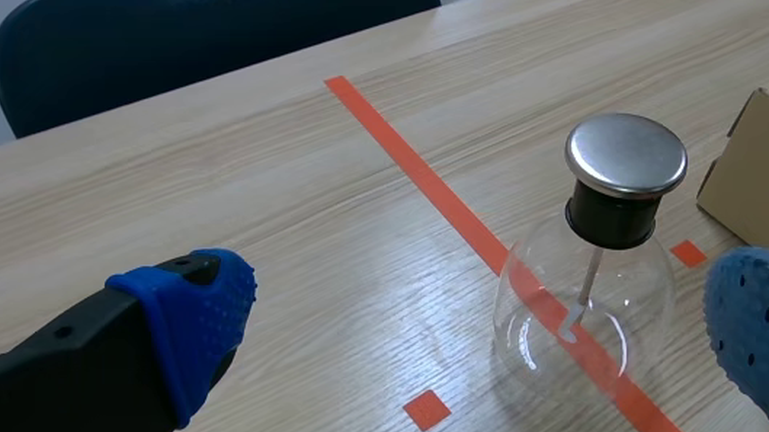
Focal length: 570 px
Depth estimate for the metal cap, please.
About 23.2cm.
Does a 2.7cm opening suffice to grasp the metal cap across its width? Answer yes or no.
No.
